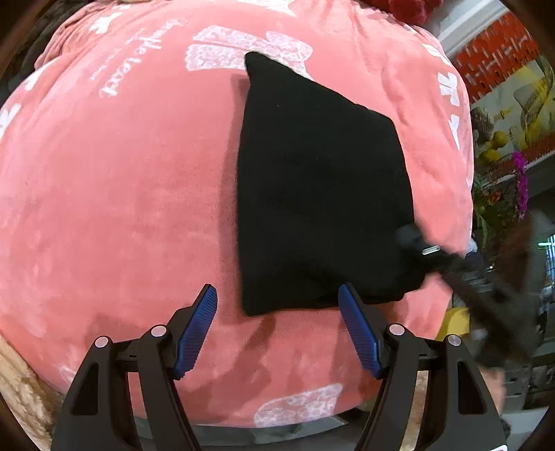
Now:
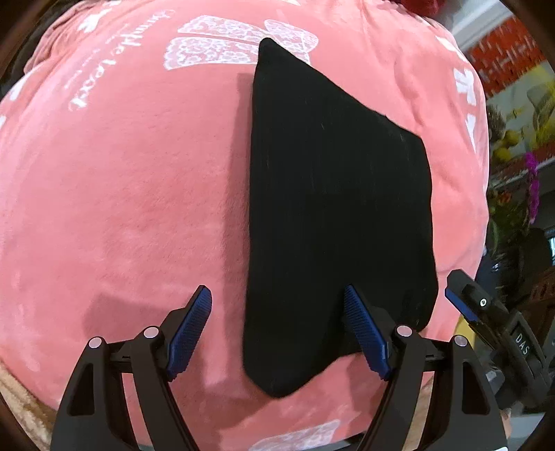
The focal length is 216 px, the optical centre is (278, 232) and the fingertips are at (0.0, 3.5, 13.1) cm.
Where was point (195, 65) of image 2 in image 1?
[212, 68]
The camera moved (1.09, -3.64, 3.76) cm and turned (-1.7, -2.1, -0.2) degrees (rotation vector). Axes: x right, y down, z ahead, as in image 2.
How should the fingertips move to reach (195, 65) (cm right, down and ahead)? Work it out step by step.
Match in image 1: (212, 68)
Lens distortion: too large to triangulate
Estimated depth ~ 15.8 cm
Right of the camera ~ -8.4 cm
Down from the camera ~ -17.1 cm
From the fingertips = (right, down, depth) - fingertips = (-8.4, -17.1, 15.8) - (0.0, 3.5, 13.1) = (-8.4, -20.6, 2.7) cm
Would the fingertips close on that exact spot? no
